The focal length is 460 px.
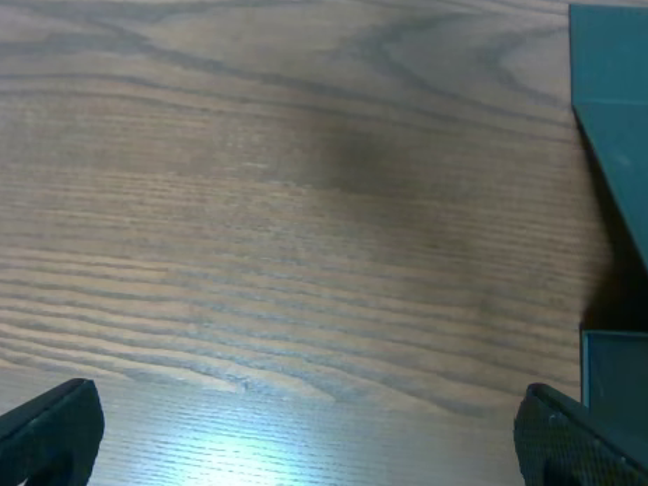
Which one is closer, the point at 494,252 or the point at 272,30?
the point at 494,252

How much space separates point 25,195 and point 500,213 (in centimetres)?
33.7

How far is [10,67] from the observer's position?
1.092 ft

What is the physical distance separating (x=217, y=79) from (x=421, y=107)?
0.151m

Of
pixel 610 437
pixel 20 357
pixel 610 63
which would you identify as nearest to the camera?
pixel 610 437

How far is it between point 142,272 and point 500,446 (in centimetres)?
26.4

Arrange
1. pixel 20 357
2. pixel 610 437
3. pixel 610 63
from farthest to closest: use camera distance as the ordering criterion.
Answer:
pixel 610 63
pixel 20 357
pixel 610 437

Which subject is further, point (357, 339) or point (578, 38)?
point (578, 38)

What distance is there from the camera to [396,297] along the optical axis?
0.309m

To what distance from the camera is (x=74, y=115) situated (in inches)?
12.88

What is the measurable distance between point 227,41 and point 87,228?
6.77 inches

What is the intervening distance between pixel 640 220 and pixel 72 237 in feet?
1.191

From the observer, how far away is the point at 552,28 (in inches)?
13.50

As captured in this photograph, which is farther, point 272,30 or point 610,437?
point 272,30

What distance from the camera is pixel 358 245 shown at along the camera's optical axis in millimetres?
314

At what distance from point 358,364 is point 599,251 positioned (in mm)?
182

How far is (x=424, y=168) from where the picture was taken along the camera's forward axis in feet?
1.063

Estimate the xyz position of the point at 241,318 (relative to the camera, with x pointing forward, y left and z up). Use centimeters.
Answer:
(30.5, 5.6, -5.1)

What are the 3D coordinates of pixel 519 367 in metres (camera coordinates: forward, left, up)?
(0.303, -0.129, -0.082)

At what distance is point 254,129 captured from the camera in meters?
0.327

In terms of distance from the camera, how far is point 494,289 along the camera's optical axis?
12.24 inches

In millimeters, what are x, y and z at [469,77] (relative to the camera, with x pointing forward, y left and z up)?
(336, -106, 121)

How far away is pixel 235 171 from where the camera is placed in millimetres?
322
